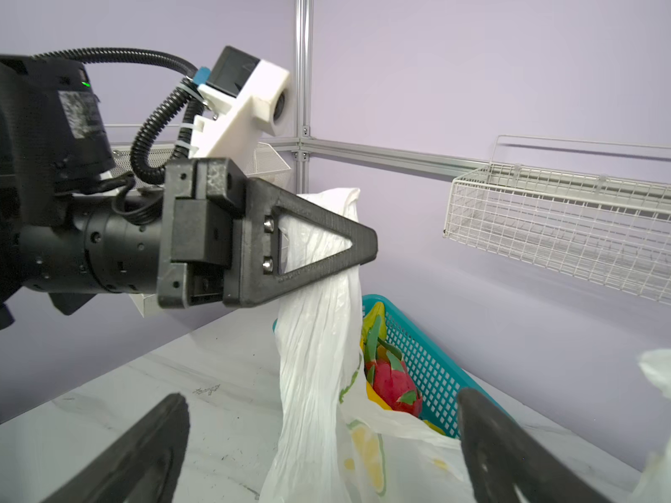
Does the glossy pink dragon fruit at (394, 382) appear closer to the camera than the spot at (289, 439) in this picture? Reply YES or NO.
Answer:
NO.
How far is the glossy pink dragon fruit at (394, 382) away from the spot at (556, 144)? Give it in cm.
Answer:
Approx. 41.9 cm.
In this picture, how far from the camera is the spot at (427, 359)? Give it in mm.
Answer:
Approx. 525 mm.
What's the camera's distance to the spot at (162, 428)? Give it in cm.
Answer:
Approx. 7.9 cm.
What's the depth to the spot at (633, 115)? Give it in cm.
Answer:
Approx. 38.3 cm.
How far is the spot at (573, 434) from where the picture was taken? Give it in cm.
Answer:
Approx. 51.3 cm.
